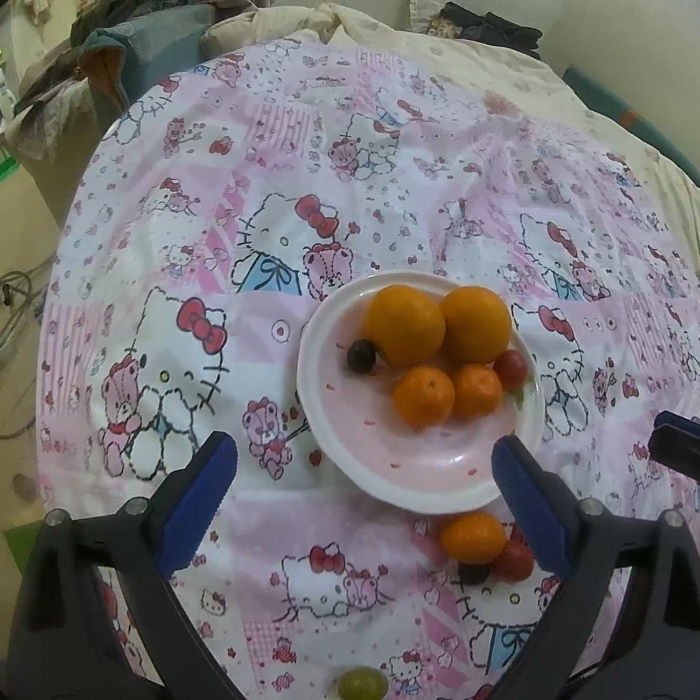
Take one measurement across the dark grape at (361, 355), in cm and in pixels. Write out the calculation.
True size ≈ 2.5 cm
Edges: (361, 339), (361, 373)
Size in the image = 373 - 339 = 34 px
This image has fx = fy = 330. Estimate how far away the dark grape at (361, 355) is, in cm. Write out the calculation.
Depth = focal length · true size / size in the image = 330 · 2.5 / 34 = 24.3 cm
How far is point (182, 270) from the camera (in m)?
0.229
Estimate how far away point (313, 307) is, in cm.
25.9
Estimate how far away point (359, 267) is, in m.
0.286
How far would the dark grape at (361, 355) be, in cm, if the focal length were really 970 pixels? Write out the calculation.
Depth = focal length · true size / size in the image = 970 · 2.5 / 34 = 71.3 cm
